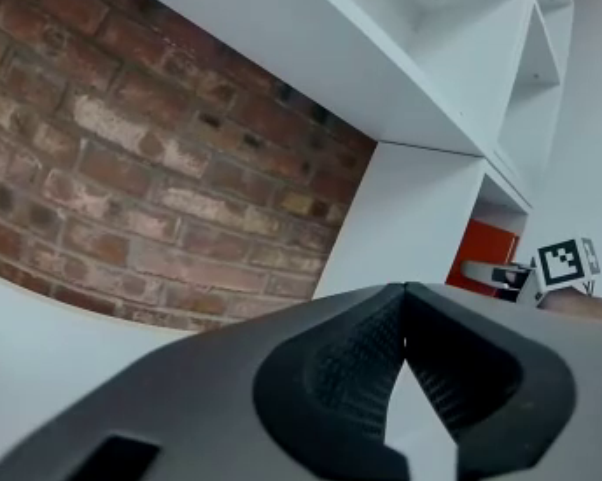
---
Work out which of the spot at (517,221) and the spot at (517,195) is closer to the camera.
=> the spot at (517,195)
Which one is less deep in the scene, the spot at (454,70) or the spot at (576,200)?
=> the spot at (454,70)
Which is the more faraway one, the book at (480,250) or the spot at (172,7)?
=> the book at (480,250)
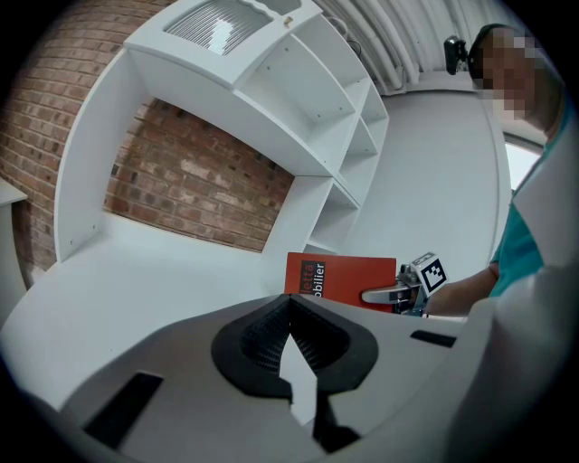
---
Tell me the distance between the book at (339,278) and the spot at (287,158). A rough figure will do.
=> 45 cm
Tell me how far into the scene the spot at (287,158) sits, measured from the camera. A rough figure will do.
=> 49 cm
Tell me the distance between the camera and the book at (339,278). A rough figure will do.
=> 28 cm
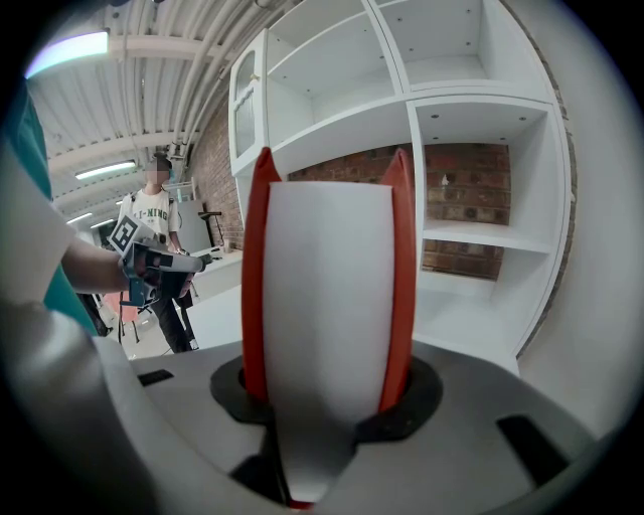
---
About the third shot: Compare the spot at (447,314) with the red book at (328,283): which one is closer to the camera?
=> the red book at (328,283)
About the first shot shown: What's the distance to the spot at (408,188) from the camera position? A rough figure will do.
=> 38 cm
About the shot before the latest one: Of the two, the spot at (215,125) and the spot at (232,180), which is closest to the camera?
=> the spot at (215,125)
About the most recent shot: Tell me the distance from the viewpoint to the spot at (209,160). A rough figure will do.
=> 158 cm
